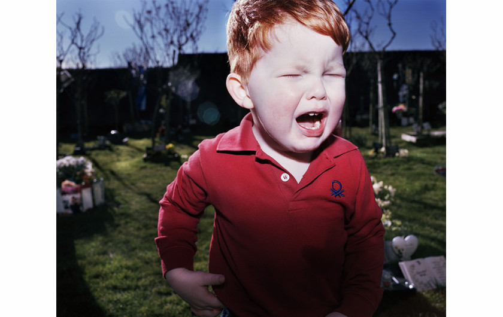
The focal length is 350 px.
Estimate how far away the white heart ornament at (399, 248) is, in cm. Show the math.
Endpoints: (394, 237), (401, 257)
Physical span ≈ 14.7 cm
Apparent span = √((401 - 394)² + (257 - 237)²) = 21 px
Distance = focal length · physical span / apparent span = 350 · 14.7 / 21 = 245.0 cm
